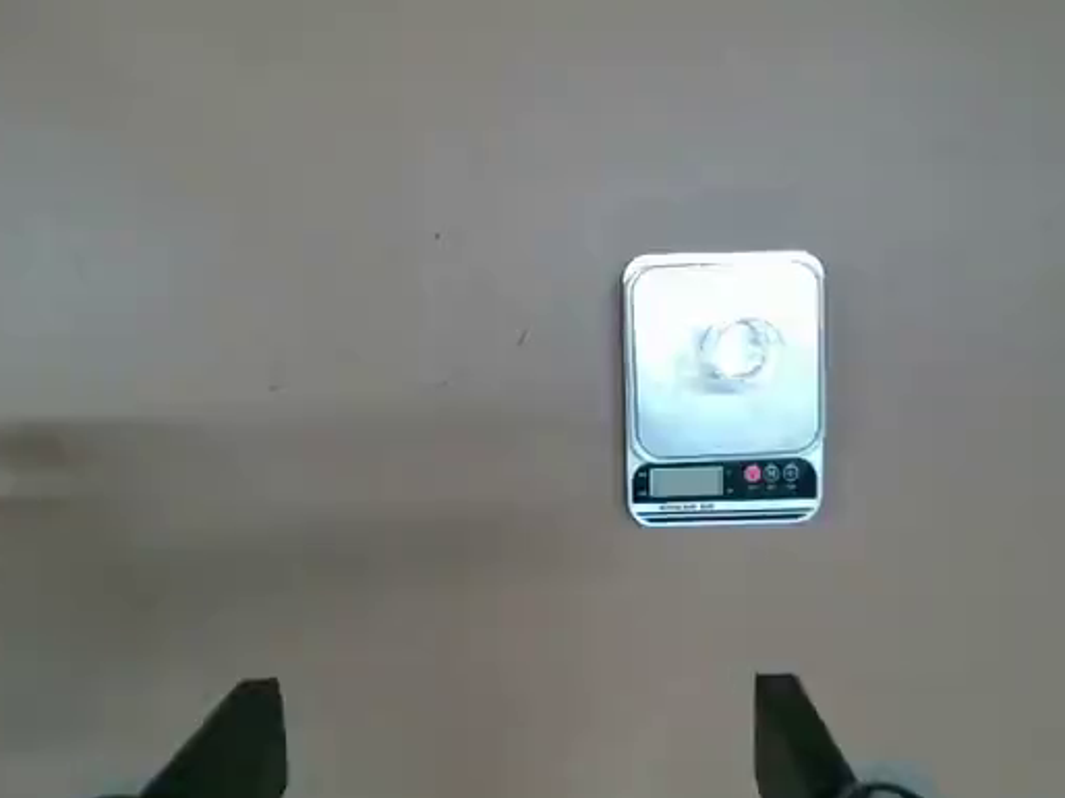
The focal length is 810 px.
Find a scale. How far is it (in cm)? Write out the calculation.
Pixel: (722, 328)
Opposite edges: (724, 253), (724, 523)
Size in the image = 523 - 253 = 270 px
Physical size ≈ 20.1 cm
Distance = focal length · physical size / size in the image = 810 · 20.1 / 270 = 60.3 cm
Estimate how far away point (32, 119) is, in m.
0.60
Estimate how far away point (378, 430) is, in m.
0.62
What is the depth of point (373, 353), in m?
0.61
